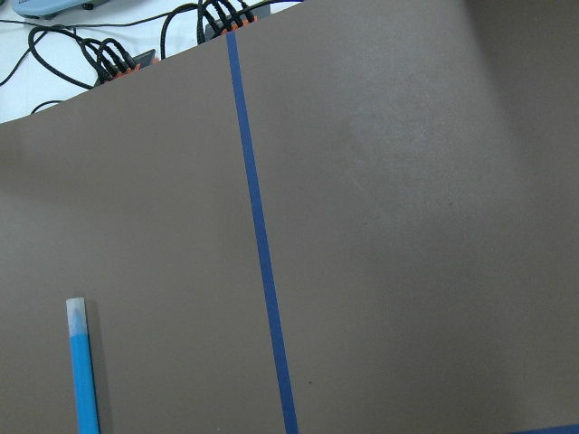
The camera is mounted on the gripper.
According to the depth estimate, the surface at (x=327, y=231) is 35.0 cm from the camera.
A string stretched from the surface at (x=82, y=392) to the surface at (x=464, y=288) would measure 33.7 cm.
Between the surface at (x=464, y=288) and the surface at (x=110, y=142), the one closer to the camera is the surface at (x=464, y=288).
